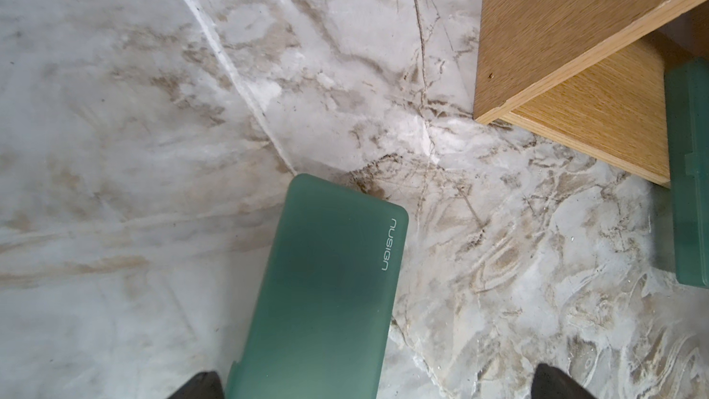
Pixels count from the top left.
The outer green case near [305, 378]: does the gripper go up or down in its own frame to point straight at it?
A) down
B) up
A
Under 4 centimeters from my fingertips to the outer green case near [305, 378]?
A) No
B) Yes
A
